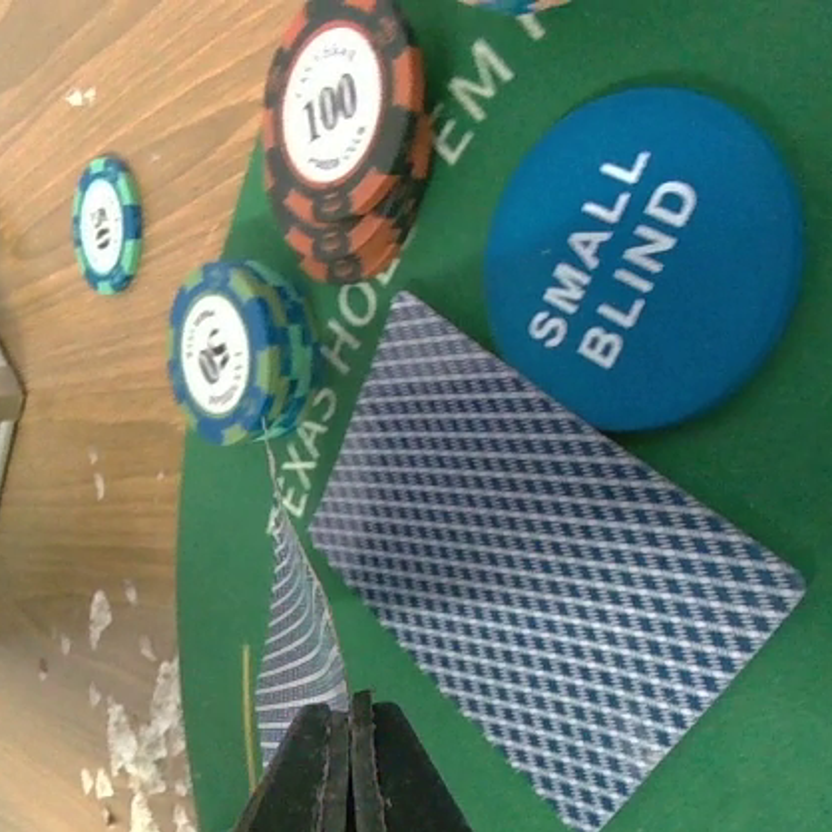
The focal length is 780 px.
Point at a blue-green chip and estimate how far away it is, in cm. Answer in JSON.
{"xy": [102, 217], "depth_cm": 23.3}
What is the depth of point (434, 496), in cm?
14.8
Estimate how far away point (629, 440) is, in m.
0.120
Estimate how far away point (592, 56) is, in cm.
11.6
